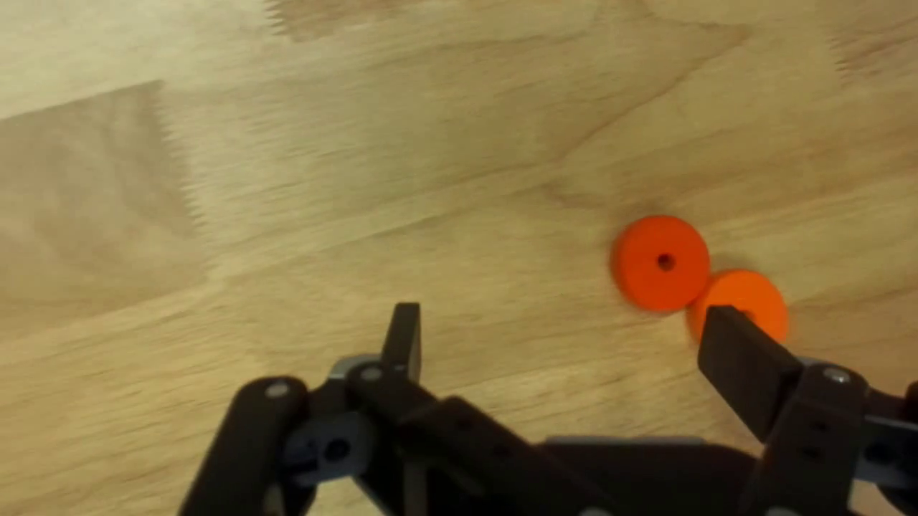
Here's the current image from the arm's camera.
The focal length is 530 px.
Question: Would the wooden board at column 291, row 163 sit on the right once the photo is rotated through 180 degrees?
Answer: yes

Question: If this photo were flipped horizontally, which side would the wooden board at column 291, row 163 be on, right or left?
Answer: right

